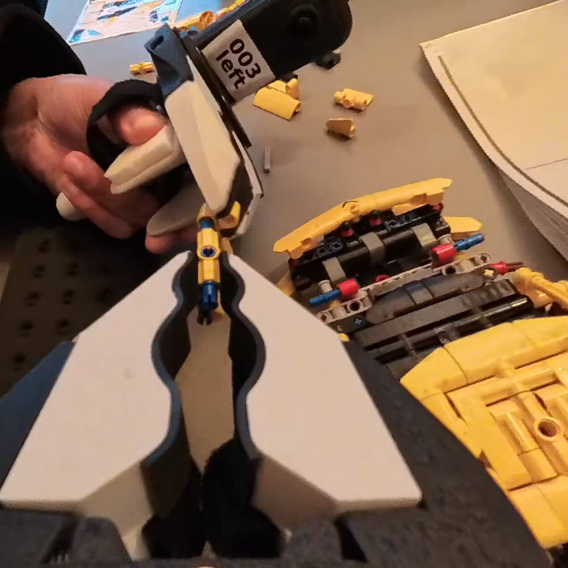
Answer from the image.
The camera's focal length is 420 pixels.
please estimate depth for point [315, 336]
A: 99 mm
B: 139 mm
A
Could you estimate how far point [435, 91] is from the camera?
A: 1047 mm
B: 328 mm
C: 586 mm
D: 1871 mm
B
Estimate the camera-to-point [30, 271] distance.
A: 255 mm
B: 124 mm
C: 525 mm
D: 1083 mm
A
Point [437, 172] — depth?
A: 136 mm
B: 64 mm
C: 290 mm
C
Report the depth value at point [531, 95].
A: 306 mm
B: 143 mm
A
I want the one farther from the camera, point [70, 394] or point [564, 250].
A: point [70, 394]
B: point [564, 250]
B
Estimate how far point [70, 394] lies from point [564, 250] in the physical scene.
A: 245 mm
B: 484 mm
A
